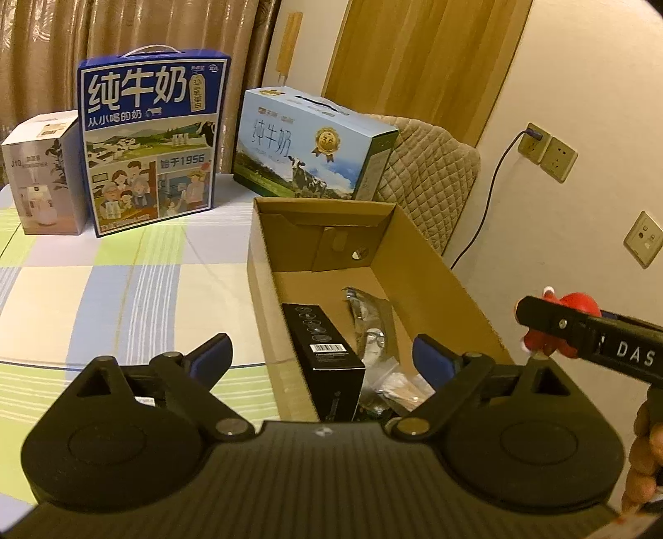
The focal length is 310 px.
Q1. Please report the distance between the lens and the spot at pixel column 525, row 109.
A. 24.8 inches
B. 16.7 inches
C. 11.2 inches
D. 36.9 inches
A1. A

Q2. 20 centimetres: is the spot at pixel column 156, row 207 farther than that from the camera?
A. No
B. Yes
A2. B

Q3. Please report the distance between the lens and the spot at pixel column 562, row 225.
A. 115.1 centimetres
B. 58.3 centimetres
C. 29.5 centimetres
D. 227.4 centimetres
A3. B

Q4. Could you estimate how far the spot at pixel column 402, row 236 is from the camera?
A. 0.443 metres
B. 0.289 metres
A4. A

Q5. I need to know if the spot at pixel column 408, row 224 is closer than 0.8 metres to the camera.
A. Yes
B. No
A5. A

